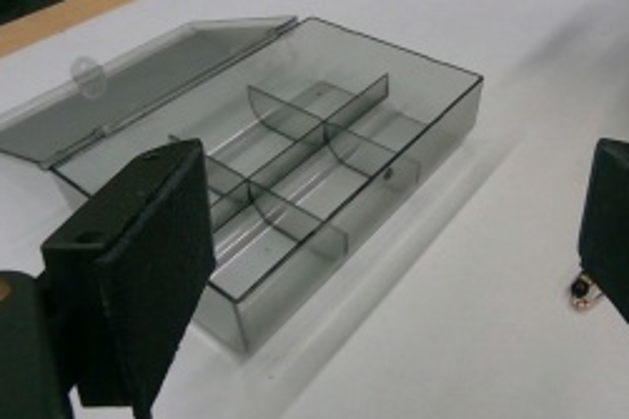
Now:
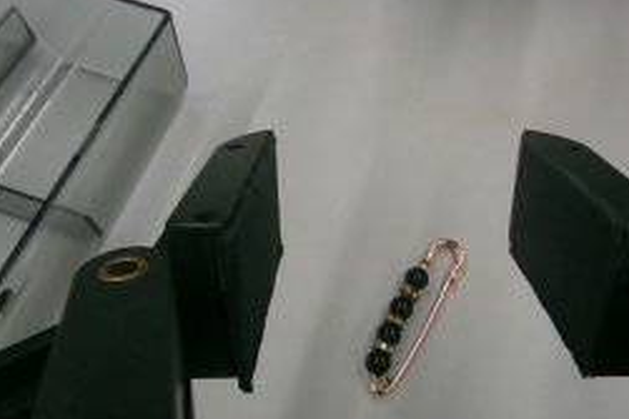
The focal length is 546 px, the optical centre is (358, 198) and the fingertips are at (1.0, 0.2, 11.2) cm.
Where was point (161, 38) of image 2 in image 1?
[470, 93]
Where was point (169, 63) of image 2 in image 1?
[466, 112]
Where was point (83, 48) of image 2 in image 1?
[414, 103]
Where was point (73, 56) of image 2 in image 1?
[406, 108]
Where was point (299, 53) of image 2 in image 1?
[541, 129]
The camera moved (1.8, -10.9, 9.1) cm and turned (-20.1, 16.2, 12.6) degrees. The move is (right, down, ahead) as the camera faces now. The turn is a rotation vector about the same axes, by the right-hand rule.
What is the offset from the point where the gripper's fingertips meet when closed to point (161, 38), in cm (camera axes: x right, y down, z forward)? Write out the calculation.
Match in image 1: (470, 93)
Lens distortion: small
With the camera's turn undone = (470, 93) rotated by (20.1, -16.2, -12.6) degrees = (266, -135)
Shift in y = -135 − 38 = -173 px
Pixels from centre = -135 − 198 = -333 px
Depth = (focal length × move down − pixels from centre × move ahead) ÷ shift = (546 × (-10.9) − (-333) × 9.1) ÷ (-173) = (-5951.4 − (-3030.3)) ÷ (-173) = -2921.1 ÷ (-173) = 16.9 cm
Right of the camera = (x − centre x) × depth ÷ focal length = (161 − 358) × 16.9 ÷ 546 = -6.1 cm
Down from the camera = (y − centre y) × depth ÷ focal length = (38 − 198) × 16.9 ÷ 546 = -5.0 cm
From the fingertips = (right, down, depth) − fingertips = (-6.1, -5.0, 16.9) − (1.0, 0.2, 11.2) = (-7.1, -5.2, 5.7) cm
Between the fingers? no
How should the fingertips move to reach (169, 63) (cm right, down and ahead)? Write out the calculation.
Match in image 1: (466, 112)
Lens distortion: small
With the camera's turn undone = (466, 112) rotated by (20.1, -16.2, -12.6) degrees = (266, -110)
Shift in y = -110 − 63 = -173 px
Pixels from centre = -110 − 198 = -308 px
Depth = (focal length × move down − pixels from centre × move ahead) ÷ shift = (546 × (-10.9) − (-308) × 9.1) ÷ (-173) = (-5951.4 − (-2802.8)) ÷ (-173) = -3148.6 ÷ (-173) = 18.2 cm
Right of the camera = (x − centre x) × depth ÷ focal length = (169 − 358) × 18.2 ÷ 546 = -6.3 cm
Down from the camera = (y − centre y) × depth ÷ focal length = (63 − 198) × 18.2 ÷ 546 = -4.5 cm
From the fingertips = (right, down, depth) − fingertips = (-6.3, -4.5, 18.2) − (1.0, 0.2, 11.2) = (-7.3, -4.7, 7.0) cm
Between the fingers? no
